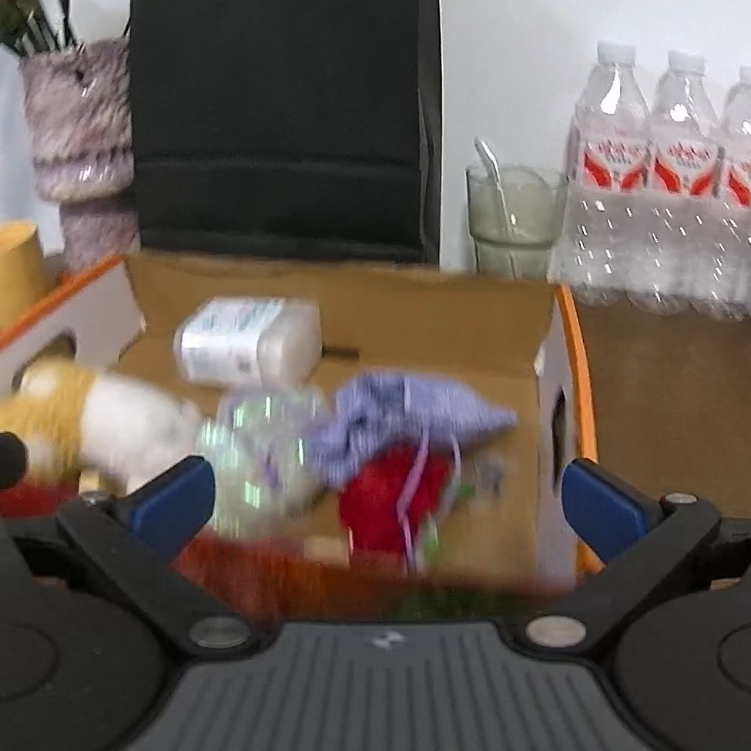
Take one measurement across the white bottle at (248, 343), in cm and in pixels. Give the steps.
Physical size: about 9.8 cm
Edge pixels: (173, 343), (321, 343)
Apparent size = 321 - 173 = 148 px
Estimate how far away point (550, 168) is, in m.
0.489
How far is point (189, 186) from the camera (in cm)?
44.7
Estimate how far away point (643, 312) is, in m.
0.472
